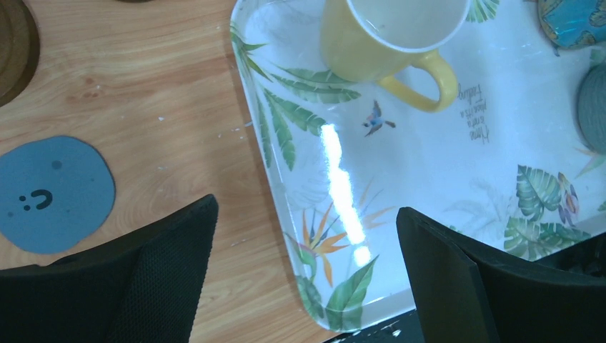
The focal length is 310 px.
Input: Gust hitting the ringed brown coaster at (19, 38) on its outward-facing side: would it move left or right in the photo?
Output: right
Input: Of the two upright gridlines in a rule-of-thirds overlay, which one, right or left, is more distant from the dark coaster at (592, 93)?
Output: left
